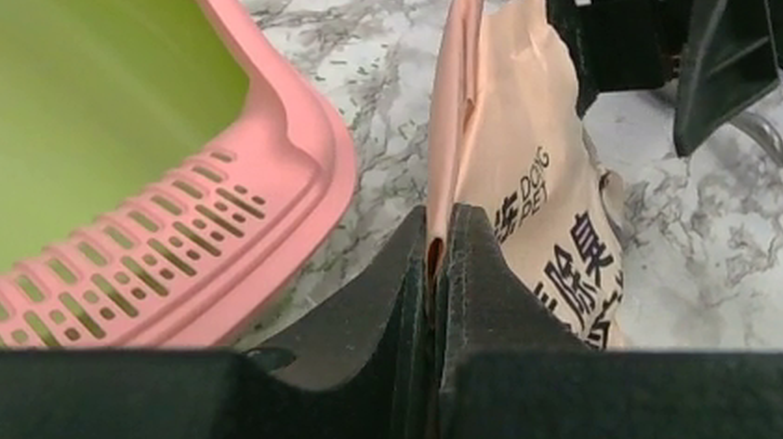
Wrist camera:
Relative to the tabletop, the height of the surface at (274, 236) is 4 in.
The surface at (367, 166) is 0 in above the tabletop.
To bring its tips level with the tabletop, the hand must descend 10 in.
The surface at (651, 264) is 0 in above the tabletop.
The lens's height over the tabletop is 14 in.
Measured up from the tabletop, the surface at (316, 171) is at 4 in.
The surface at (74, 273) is 3 in above the tabletop.
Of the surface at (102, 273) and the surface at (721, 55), the surface at (102, 273) is lower.
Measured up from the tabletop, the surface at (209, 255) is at 4 in.
